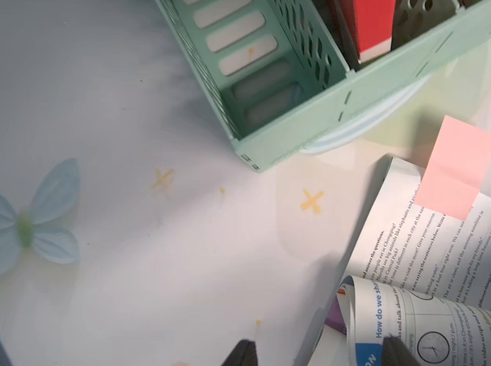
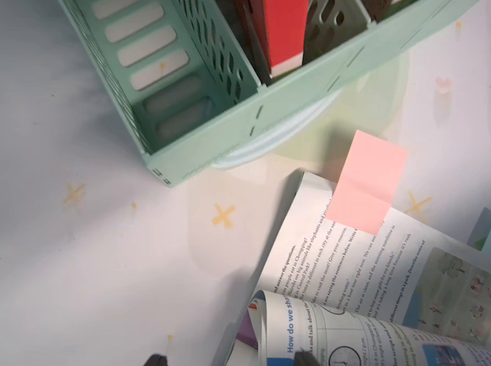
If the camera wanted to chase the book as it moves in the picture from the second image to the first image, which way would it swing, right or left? right
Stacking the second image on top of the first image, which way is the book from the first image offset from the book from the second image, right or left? right
